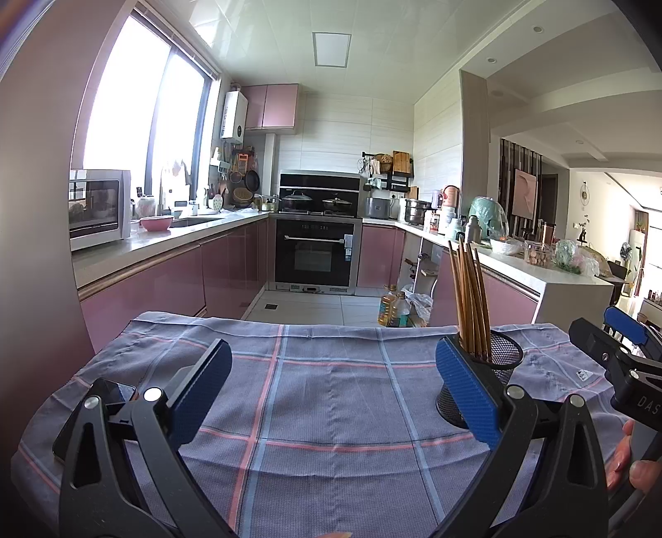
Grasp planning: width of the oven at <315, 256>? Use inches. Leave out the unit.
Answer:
32.4
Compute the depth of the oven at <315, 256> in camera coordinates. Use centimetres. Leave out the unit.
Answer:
251.8
